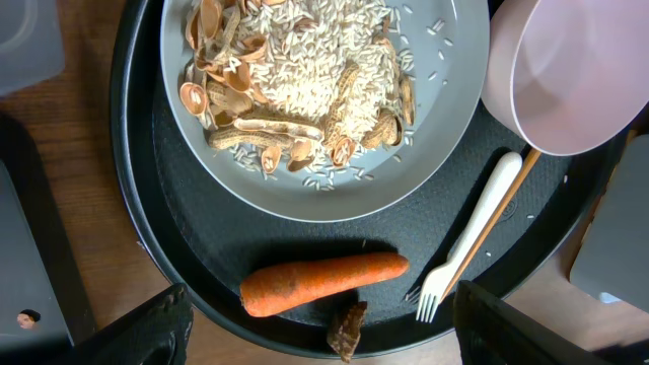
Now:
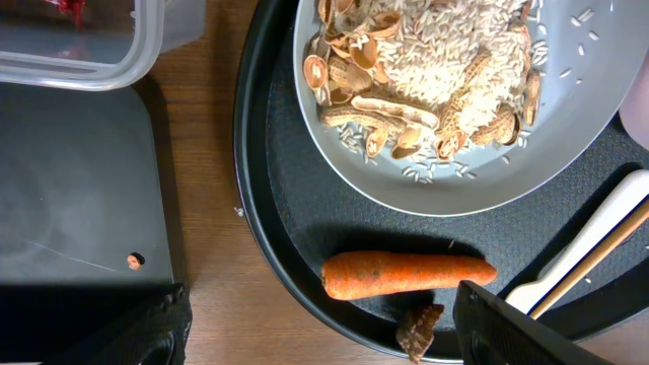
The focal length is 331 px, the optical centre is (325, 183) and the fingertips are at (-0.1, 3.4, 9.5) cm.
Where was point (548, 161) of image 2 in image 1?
[434, 154]
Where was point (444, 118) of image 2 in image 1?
[327, 129]
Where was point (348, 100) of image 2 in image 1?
[232, 123]
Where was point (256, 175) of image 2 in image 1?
[152, 209]
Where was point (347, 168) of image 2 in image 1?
[246, 188]
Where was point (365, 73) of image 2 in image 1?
[244, 95]
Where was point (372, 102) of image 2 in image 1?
[256, 123]
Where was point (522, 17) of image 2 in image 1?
[384, 30]
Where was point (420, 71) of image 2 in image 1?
[295, 88]
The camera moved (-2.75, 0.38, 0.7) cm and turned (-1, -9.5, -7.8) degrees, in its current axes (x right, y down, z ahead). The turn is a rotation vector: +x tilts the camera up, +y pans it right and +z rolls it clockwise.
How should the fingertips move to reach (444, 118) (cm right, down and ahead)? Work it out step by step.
Same point in image 1: (327, 129)
Lens distortion: small
Without the rotation = (327, 129) rotated by (1, 9.5, 7.8) degrees = (390, 127)
Disparity in x = 390 - 444 = -54 px
Pixels from centre = 390 - 325 = 65 px
Depth = (focal length · move right - pixels from centre · move ahead) / disparity = (331 · (-2.75) - 65 · 0.7) / (-54) = (-910.25 - 45.5) / (-54) = -955.75 / (-54) = 17.7 cm
Right of the camera = (x - centre x) · depth / focal length = (444 - 325) · 17.7 / 331 = 6.4 cm
Down from the camera = (y - centre y) · depth / focal length = (118 - 183) · 17.7 / 331 = -3.5 cm
Offset = (right, down, depth) - fingertips = (6.4, -3.5, 17.7) - (-0.1, 3.4, 9.5) = (6.5, -6.9, 8.2) cm
Would the fingertips close on that exact spot? no
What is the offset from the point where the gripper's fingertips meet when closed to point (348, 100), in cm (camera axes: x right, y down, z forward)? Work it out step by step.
Same point in image 1: (232, 123)
Lens distortion: small
Without the rotation = (232, 123) rotated by (1, 9.5, 7.8) degrees = (298, 111)
Disparity in x = 298 - 348 = -50 px
Pixels from centre = 298 - 325 = -27 px
Depth = (focal length · move right - pixels from centre · move ahead) / disparity = (331 · (-2.75) - (-27) · 0.7) / (-50) = (-910.25 - (-18.9)) / (-50) = -891.35 / (-50) = 17.8 cm
Right of the camera = (x - centre x) · depth / focal length = (348 - 325) · 17.8 / 331 = 1.2 cm
Down from the camera = (y - centre y) · depth / focal length = (100 - 183) · 17.8 / 331 = -4.5 cm
Offset = (right, down, depth) - fingertips = (1.2, -4.5, 17.8) - (-0.1, 3.4, 9.5) = (1.3, -7.9, 8.3) cm
Would the fingertips close on that exact spot? no
